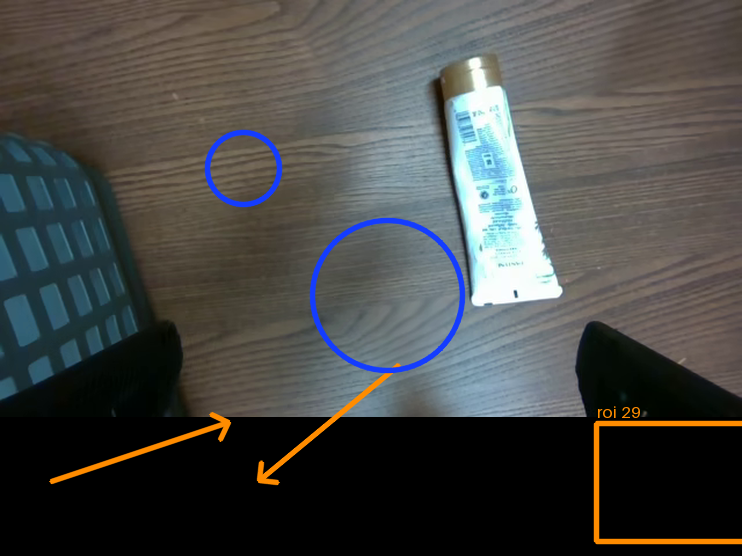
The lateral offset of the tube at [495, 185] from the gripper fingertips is 100 millimeters to the right.
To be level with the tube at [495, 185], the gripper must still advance 212 millimeters.
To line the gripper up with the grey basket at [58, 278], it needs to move 187 millimeters to the left.
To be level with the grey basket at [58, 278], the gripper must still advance 110 millimeters.
